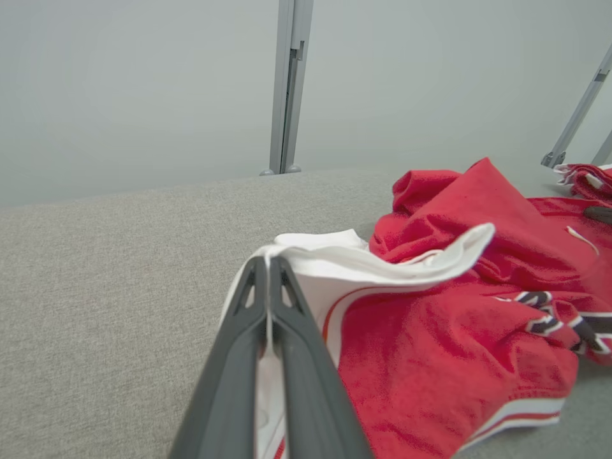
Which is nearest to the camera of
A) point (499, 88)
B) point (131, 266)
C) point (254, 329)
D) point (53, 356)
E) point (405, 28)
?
point (254, 329)

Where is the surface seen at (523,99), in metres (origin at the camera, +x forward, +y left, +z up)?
(0.969, -0.635, 0.381)

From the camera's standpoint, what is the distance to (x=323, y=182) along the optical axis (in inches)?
16.93

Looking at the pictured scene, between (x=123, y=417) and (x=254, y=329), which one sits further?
(x=123, y=417)

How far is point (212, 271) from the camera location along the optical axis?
24.7cm

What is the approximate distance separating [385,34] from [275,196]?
53.8cm

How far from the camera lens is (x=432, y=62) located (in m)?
0.780

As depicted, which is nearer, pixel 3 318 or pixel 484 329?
pixel 484 329

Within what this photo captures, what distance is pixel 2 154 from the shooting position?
0.498 meters

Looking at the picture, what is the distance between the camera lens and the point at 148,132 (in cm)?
59.1

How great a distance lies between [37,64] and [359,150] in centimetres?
69.3

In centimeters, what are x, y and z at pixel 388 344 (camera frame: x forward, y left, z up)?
(16.5, -4.3, -6.1)

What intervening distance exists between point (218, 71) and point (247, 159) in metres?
0.191

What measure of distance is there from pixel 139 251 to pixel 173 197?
0.380 feet

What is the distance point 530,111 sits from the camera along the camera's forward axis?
39.76 inches

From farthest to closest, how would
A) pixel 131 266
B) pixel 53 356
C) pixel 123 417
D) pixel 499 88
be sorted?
pixel 499 88
pixel 131 266
pixel 53 356
pixel 123 417

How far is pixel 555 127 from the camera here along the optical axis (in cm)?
110.9

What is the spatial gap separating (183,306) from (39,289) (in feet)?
0.371

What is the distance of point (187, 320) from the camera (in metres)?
0.205

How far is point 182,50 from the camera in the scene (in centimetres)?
54.5

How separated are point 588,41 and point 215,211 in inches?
47.64

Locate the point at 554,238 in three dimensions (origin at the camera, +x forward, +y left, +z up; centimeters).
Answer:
(23.0, -17.4, -0.6)

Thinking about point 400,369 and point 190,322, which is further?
point 190,322
